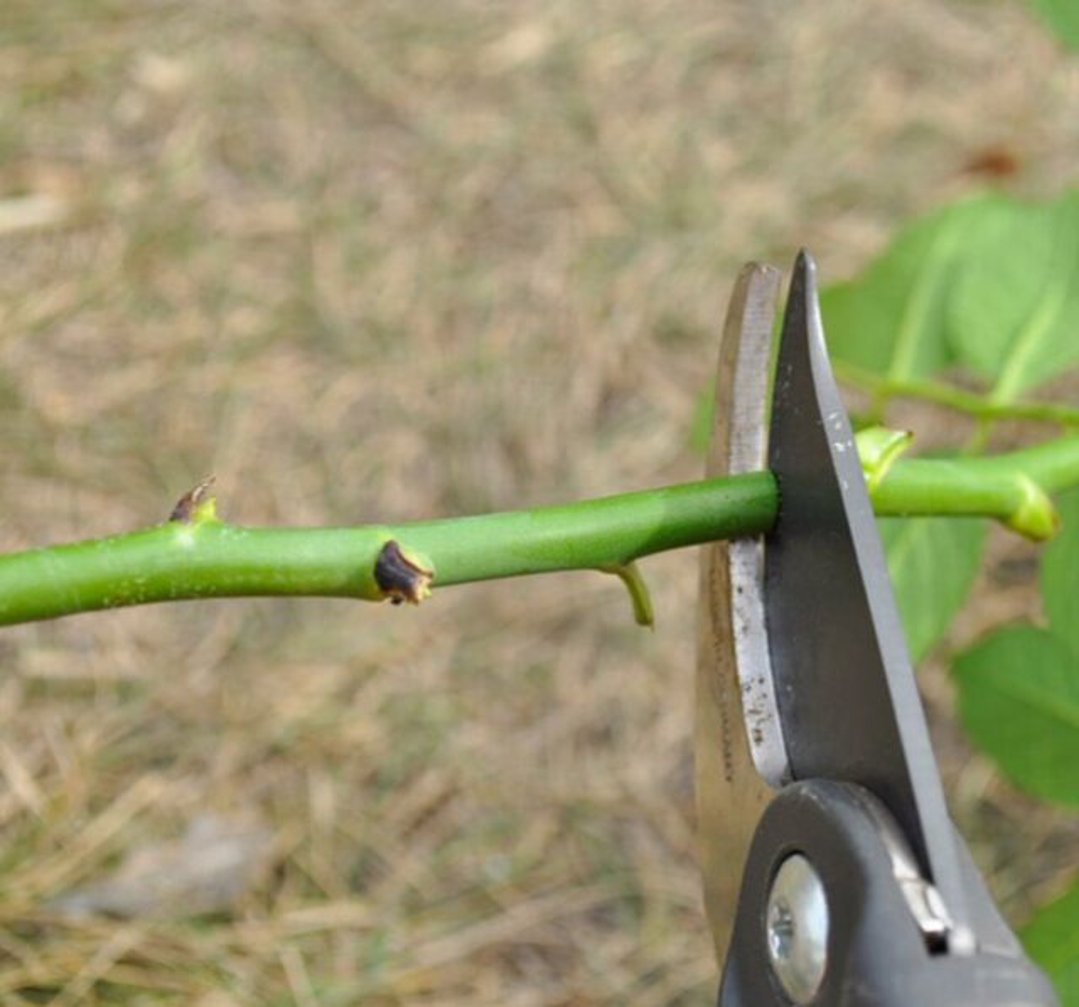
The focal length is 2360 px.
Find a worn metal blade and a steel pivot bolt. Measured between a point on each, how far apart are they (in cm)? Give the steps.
Worn metal blade: pixel (735, 619), depth: about 25.3 cm
Steel pivot bolt: pixel (798, 928), depth: about 22.4 cm
Gap in the image plane: about 2.8 cm
Depth gap = 25.3 - 22.4 = 2.9 cm
Straight-line distance = sqrt(gap in the image plane^2 + depth gap^2) = sqrt(2.8^2 + 2.9^2) = 4.0 cm
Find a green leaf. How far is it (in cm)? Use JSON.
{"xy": [902, 297], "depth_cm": 34.5}
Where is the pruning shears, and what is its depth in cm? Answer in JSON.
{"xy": [821, 717], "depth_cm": 23.8}
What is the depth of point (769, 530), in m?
0.246
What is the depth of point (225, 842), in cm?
37.1
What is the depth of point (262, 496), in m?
0.409
